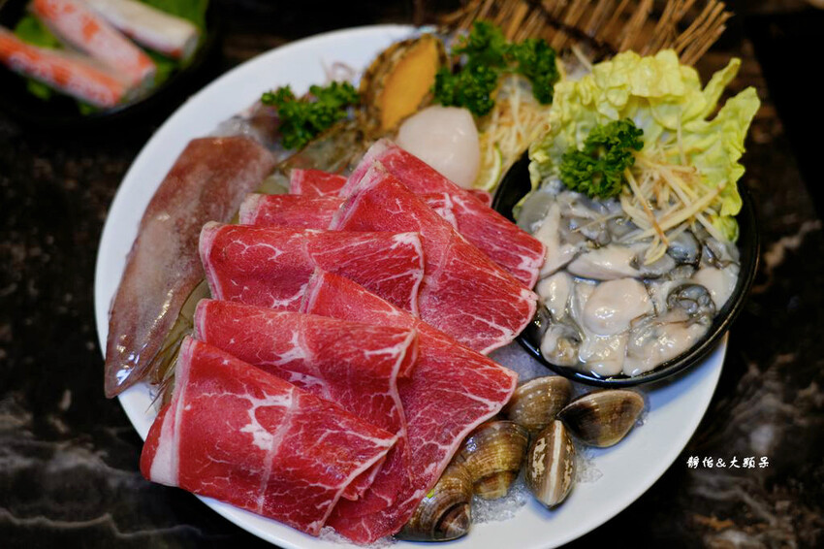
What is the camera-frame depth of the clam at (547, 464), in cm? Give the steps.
Opposite edges: (554, 419), (554, 508)
Real size across the line of sight ≈ 4.2 cm
Size in pixels = 508 − 419 = 89 px
Focal length ≈ 1170 px
Depth = focal length × real size / size in pixels = 1170 × 4.2 / 89 = 55.2 cm
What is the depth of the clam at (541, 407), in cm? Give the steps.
Opposite edges: (560, 376), (526, 430)
Real size across the line of sight ≈ 3.1 cm
Size in pixels = √((560 − 526)² + (430 − 376)²) = 64 px
Depth = focal length × real size / size in pixels = 1170 × 3.1 / 64 = 56.7 cm
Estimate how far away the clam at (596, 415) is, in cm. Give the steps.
Opposite edges: (557, 416), (641, 416)
Real size across the line of sight ≈ 4.1 cm
Size in pixels = 641 − 557 = 84 px
Depth = focal length × real size / size in pixels = 1170 × 4.1 / 84 = 57.1 cm
